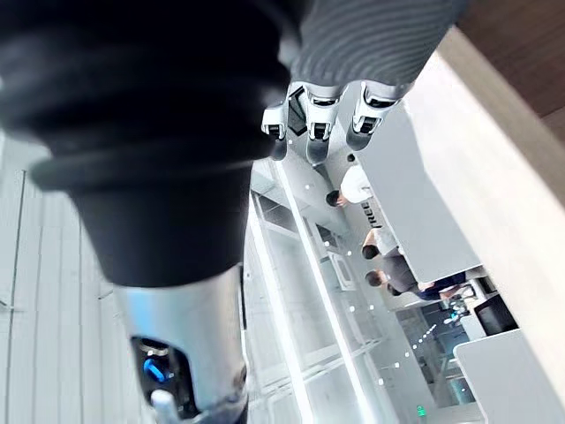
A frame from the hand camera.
**Depth of point (235, 338) from the viewer? (in centimetres)**
9.0 cm

**Estimate depth: point (521, 246). (in centimetres)**
23.3 cm

**How far is point (196, 327) from me, looking through this camera? (in centimetres)**
7.6 cm

